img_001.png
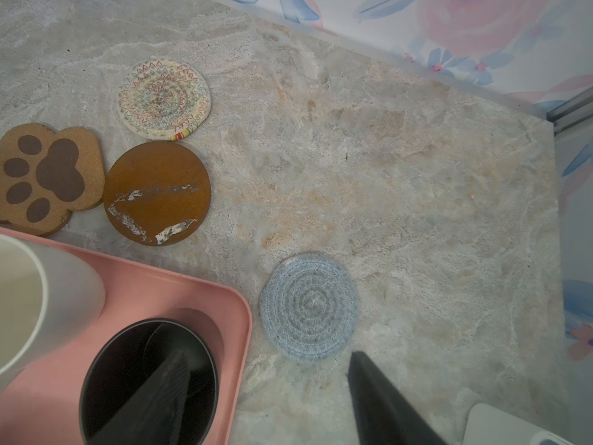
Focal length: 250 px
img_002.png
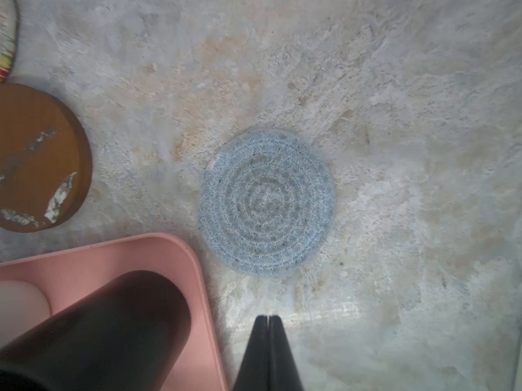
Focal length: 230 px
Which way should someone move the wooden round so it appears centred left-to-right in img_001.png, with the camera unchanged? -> right
